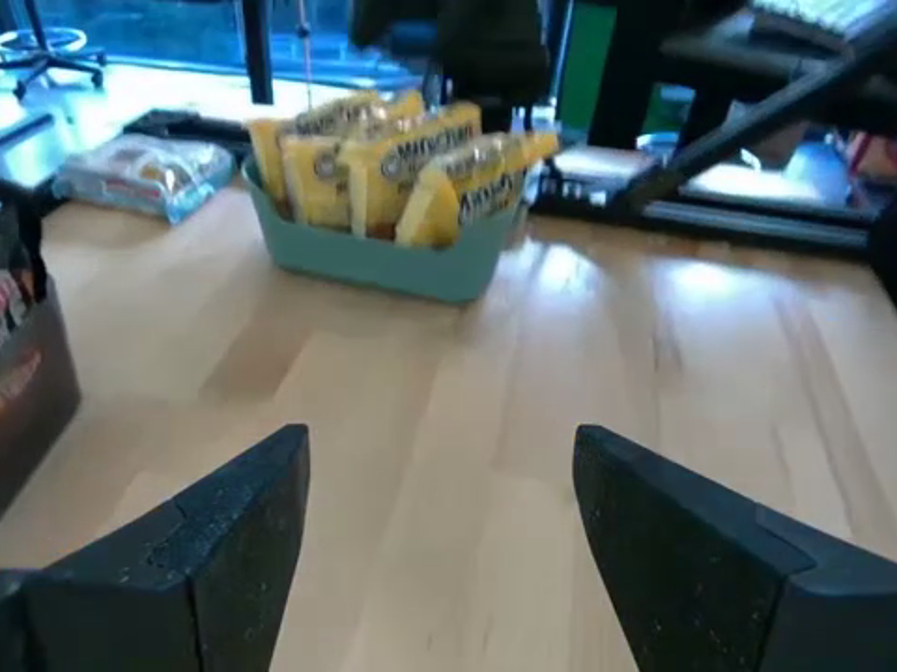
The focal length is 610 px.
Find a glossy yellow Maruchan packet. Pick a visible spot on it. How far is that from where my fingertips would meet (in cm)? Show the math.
Where the fingertips would meet: at (439, 447), depth ≈ 11.0 cm
Glossy yellow Maruchan packet: at (471, 180), depth ≈ 40.9 cm
Forward = object depth - fingertip depth = 40.9 - 11.0 = 29.9 cm
Right of the fingertips ≈ 5.0 cm
Down from the fingertips ≈ -12.9 cm
Total distance = sqrt(forward^2 + right^2 + down^2) = sqrt(29.9^2 + 5.0^2 + (-12.9)^2) = 32.9 cm
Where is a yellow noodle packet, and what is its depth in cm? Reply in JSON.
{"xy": [316, 176], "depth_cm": 42.9}
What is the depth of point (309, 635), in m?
0.27
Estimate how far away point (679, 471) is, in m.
0.09
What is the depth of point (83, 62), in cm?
327.6
